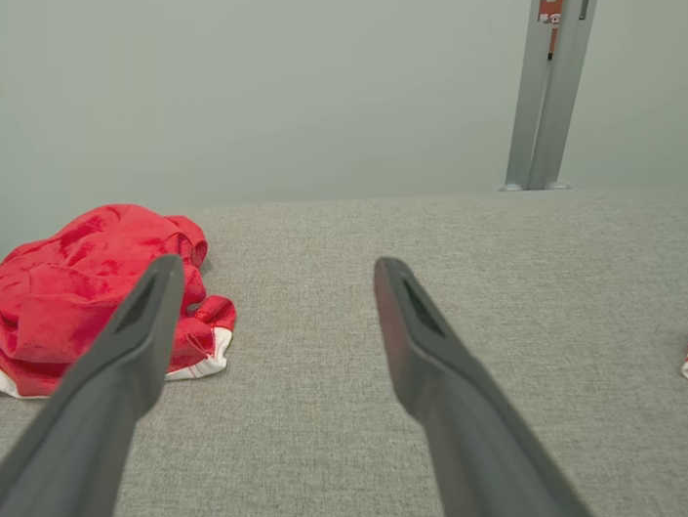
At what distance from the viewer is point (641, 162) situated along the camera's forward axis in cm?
75.6

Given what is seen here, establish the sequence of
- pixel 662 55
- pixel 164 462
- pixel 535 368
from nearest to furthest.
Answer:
pixel 164 462 → pixel 535 368 → pixel 662 55

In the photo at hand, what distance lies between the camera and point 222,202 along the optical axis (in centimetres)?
76.4

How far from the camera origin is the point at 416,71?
67.1 cm

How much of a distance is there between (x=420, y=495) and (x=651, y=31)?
695 millimetres

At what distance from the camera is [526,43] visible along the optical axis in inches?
26.06

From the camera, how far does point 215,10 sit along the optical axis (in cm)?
61.2

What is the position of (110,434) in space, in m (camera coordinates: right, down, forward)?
(-0.035, 0.027, 0.067)

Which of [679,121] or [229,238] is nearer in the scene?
[229,238]

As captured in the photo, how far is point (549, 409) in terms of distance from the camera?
0.242m

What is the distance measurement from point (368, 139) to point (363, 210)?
12.79 inches

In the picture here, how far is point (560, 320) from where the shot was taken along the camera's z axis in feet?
0.963

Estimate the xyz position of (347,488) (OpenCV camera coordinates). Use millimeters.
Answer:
(1, 98, 208)

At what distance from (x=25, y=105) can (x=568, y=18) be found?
0.776m

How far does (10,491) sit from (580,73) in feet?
2.543

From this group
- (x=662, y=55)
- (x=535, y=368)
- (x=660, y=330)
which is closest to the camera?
(x=535, y=368)

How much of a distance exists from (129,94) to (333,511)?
0.659 m

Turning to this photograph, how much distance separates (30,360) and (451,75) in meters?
0.624

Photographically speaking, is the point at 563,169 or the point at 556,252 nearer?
the point at 556,252

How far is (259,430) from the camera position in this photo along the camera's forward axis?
230 millimetres

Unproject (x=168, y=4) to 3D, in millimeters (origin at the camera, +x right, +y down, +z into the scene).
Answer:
(-234, -345, 604)

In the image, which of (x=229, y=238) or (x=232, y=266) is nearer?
(x=232, y=266)

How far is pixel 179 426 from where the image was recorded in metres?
0.230
